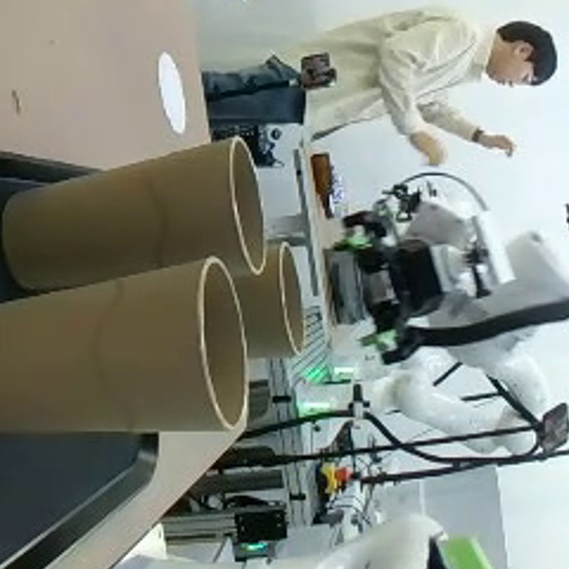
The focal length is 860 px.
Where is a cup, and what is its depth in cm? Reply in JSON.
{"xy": [138, 352], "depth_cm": 38.3}
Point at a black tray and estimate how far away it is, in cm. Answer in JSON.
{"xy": [17, 499], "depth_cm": 50.9}
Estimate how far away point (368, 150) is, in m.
3.498
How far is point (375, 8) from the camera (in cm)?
348.6
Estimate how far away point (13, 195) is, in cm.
56.3
